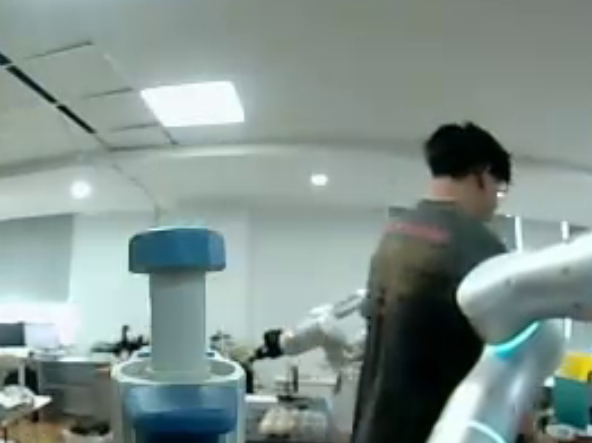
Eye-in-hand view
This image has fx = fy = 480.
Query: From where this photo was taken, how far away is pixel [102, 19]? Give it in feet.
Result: 7.0
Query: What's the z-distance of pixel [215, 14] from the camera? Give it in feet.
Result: 7.3
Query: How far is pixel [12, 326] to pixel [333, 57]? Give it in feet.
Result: 15.1
